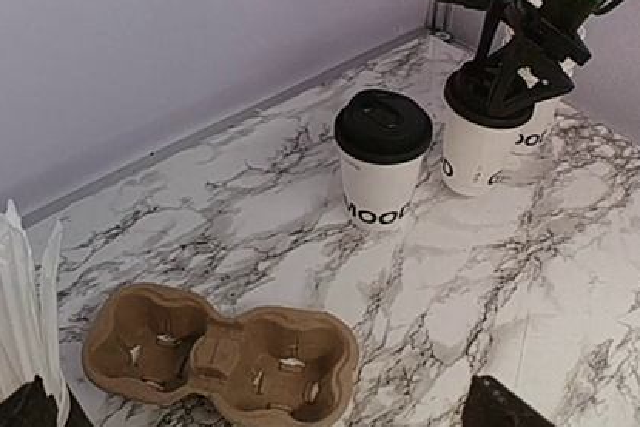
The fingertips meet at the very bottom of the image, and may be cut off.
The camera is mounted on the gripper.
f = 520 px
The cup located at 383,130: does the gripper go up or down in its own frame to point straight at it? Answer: Down.
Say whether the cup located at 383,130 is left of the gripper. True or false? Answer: False.
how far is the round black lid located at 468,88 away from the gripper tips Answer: 42.4 centimetres.
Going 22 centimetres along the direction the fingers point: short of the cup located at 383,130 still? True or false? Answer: True.
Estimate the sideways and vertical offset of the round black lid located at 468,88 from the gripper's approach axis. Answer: 19.6 centimetres to the right; 5.5 centimetres down.
